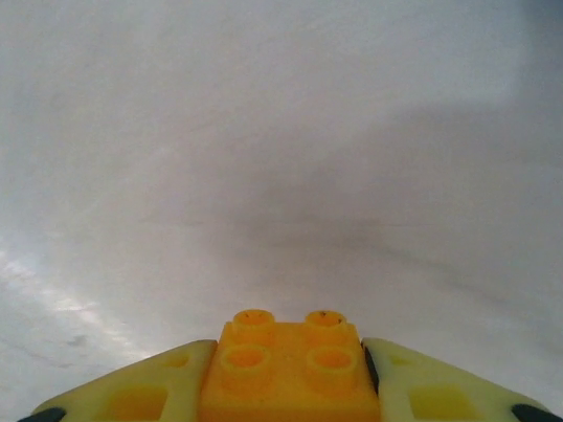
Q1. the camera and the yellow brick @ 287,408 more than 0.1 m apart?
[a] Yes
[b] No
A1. b

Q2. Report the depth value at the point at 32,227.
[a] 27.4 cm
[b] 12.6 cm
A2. b

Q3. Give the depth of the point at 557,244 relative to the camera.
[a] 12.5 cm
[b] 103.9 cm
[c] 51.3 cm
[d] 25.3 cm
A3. a

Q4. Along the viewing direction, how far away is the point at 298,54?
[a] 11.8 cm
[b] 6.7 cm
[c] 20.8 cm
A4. a

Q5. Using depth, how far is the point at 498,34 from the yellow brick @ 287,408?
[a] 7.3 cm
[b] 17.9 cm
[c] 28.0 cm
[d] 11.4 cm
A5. d

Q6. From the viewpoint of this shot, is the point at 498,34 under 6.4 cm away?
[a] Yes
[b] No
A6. b

